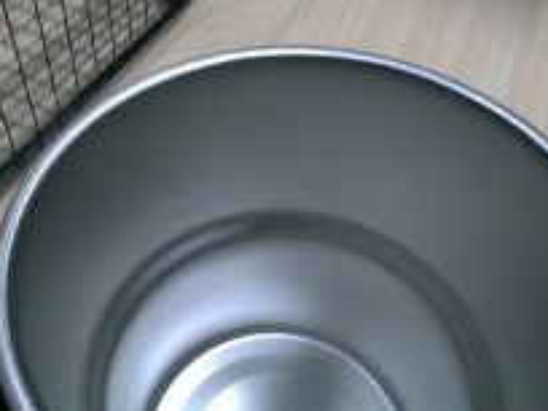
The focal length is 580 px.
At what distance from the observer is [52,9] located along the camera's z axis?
0.289 m

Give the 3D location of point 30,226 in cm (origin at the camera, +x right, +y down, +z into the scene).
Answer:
(-2.8, 0.2, 6.5)

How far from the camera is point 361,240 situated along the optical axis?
0.341 feet

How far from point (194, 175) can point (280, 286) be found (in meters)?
0.031

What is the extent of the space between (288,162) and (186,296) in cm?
3.1

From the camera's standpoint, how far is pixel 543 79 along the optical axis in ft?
1.028

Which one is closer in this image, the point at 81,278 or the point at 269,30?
the point at 81,278

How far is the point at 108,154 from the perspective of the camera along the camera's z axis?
0.077 meters

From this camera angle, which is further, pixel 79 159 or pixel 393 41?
pixel 393 41

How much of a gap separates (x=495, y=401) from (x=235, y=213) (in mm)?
50

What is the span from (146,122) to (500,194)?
0.051m

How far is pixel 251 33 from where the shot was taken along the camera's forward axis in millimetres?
302

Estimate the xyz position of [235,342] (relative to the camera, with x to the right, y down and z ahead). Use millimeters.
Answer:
(-8, 27, 114)

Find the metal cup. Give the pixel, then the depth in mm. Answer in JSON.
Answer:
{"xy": [321, 315], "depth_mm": 112}

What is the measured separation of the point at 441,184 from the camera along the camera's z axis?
9.1cm

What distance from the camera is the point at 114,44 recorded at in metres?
0.272

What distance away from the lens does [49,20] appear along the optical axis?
28.2 centimetres

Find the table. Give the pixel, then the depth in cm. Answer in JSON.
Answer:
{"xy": [484, 33], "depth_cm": 33.3}

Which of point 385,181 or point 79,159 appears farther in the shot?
point 385,181
